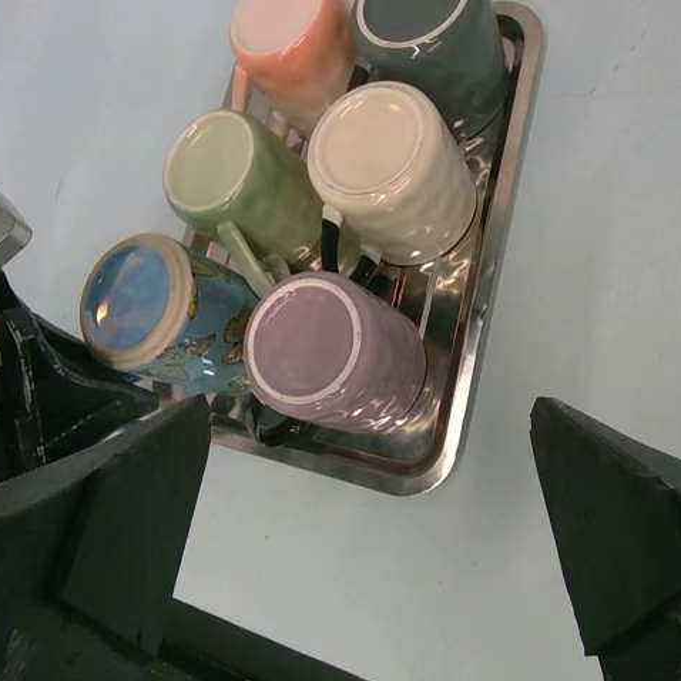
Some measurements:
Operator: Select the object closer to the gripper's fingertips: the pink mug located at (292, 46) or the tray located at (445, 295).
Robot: the tray
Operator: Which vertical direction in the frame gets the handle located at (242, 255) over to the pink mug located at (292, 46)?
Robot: up
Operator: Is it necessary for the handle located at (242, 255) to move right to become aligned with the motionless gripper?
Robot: yep
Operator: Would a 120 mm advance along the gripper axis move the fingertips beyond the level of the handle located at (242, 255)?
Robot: nope
